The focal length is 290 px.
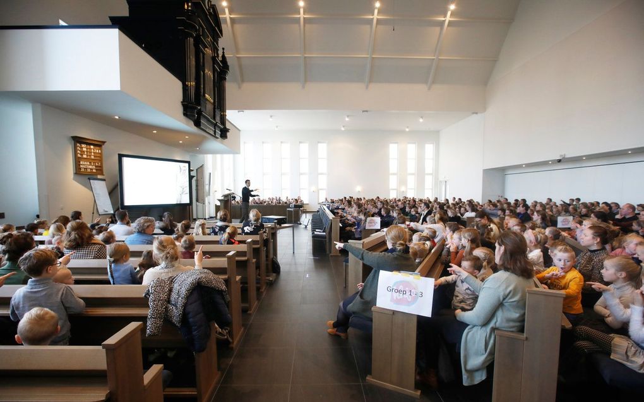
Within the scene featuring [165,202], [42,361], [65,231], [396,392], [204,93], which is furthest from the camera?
[165,202]

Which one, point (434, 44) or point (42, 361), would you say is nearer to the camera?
point (42, 361)

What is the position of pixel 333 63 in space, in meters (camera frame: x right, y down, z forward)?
(0.49, -5.80, 12.16)

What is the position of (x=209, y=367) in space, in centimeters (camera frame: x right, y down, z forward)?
(-91, 134, 232)

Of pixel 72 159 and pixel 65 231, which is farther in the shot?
pixel 72 159

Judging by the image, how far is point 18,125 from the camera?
6.06 m

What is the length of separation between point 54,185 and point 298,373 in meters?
6.40

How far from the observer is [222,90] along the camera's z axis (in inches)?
370

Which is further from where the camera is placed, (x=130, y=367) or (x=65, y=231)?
(x=65, y=231)

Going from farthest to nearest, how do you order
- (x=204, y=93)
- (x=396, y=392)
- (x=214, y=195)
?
(x=214, y=195), (x=204, y=93), (x=396, y=392)

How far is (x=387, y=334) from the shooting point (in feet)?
7.54

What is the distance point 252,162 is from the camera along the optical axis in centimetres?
1961

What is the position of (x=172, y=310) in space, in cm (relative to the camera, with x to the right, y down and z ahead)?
(-100, 73, 192)

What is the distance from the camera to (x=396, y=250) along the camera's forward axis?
2580 millimetres

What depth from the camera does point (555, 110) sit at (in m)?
9.30

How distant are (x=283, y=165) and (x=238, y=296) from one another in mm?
17142

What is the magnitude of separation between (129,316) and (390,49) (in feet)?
41.7

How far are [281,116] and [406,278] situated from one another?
47.6ft

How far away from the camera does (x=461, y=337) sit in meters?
2.25

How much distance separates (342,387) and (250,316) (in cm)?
167

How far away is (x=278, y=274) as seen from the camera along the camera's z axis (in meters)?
5.40

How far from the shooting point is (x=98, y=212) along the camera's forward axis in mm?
6980

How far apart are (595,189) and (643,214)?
4.75 m
